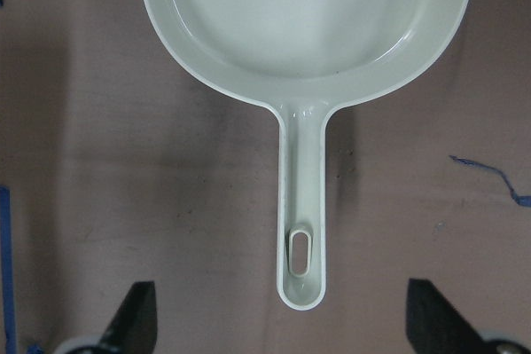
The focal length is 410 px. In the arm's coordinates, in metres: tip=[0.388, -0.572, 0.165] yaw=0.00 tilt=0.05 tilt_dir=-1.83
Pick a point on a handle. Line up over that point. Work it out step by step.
Handle: at (301, 222)
Where the gripper would land: (267, 176)
Offset right in the image ~ 0.020 m
Offset up in the image ~ -0.010 m
Image right, in the arm's axes = (cos(yaw), sin(yaw)) = (cos(0.00), sin(0.00)) = (1.000, 0.000)
Image up, in the arm's axes = (-sin(yaw), cos(yaw)) = (0.000, 1.000)
Move = offset right * image right + offset up * image up = 0.020 * (1.000, 0.000) + (-0.010) * (0.000, 1.000) = (0.020, -0.010) m
New position = tip + move = (0.388, -0.572) + (0.020, -0.010) = (0.408, -0.582) m
Length of the move = sqrt(0.020**2 + (-0.010)**2) = 0.022 m
Lined up before moving (within 0.02 m)? 0.022 >= 0.02, so no
